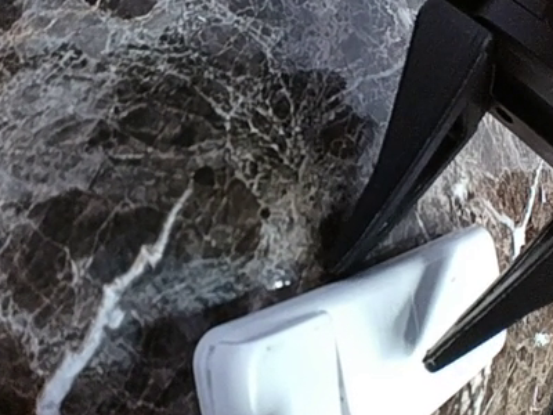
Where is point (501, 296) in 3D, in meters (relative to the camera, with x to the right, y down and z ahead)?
(0.056, 0.022, 0.108)

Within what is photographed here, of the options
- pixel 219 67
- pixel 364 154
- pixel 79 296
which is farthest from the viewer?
pixel 364 154

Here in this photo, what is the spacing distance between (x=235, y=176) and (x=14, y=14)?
0.071 metres

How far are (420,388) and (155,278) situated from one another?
8.9cm

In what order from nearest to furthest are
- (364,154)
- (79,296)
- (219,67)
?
(79,296)
(219,67)
(364,154)

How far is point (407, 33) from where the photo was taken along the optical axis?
0.194 metres

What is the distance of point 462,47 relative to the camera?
103 mm

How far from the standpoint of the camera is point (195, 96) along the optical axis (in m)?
0.122

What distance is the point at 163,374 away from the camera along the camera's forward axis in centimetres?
10.6

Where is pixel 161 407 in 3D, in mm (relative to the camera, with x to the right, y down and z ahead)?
(-27, 48, 104)

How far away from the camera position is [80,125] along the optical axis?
0.333 feet

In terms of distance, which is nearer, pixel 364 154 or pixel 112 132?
pixel 112 132

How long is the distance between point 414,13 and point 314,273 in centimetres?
13.7

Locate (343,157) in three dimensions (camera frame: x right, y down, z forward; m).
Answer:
(0.022, -0.016, 0.155)

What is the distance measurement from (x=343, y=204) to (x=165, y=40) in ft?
0.244

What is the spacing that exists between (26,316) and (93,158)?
0.039 m

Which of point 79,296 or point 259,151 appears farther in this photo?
point 259,151

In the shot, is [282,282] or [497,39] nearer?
[497,39]

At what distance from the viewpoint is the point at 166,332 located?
108 millimetres

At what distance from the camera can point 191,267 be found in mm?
115

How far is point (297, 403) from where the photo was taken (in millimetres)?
102

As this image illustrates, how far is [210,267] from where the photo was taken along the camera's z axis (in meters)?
0.118
